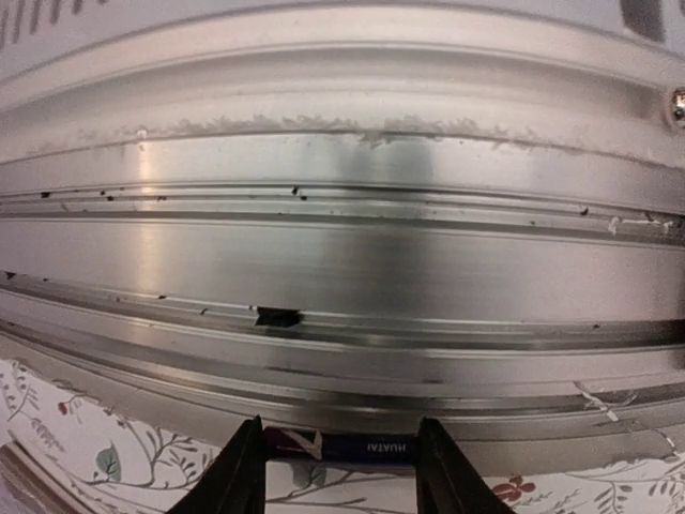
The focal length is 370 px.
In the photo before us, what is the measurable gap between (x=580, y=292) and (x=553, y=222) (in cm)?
2.0

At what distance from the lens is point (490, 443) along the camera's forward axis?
9.7 centimetres

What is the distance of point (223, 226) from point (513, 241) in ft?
0.22

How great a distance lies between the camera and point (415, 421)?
0.10 m

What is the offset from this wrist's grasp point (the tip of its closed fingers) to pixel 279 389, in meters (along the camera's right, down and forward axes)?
(-0.017, -0.014, 0.002)

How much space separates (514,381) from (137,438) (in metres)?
0.13

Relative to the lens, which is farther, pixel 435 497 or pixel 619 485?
pixel 619 485

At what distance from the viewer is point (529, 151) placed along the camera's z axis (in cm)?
6.9

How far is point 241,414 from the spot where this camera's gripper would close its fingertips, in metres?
0.03

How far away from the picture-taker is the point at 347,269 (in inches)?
3.23

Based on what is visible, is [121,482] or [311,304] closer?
[311,304]

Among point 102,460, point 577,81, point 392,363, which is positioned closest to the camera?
point 577,81

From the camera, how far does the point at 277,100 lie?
7.2cm

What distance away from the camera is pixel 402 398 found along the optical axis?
0.09 metres

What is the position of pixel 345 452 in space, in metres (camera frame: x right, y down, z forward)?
(0.001, 0.052, 0.086)

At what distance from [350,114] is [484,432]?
92mm

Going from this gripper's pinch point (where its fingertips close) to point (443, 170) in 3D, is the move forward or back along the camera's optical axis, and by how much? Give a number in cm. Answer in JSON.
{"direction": "back", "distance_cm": 2.1}

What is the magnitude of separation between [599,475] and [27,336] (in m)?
0.23

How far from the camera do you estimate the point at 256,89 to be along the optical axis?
72 mm

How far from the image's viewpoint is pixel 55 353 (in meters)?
0.11

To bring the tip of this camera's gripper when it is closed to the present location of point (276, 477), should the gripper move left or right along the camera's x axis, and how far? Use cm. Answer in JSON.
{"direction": "left", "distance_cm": 2.1}

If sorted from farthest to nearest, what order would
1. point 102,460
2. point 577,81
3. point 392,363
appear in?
point 102,460
point 392,363
point 577,81

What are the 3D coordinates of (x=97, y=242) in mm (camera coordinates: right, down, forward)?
(-70, -3, 90)

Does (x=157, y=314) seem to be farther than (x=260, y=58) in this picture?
Yes

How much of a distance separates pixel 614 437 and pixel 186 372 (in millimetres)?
141

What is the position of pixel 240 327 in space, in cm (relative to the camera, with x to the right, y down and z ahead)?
(-2.6, 1.9, 9.2)

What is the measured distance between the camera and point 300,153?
0.248 ft
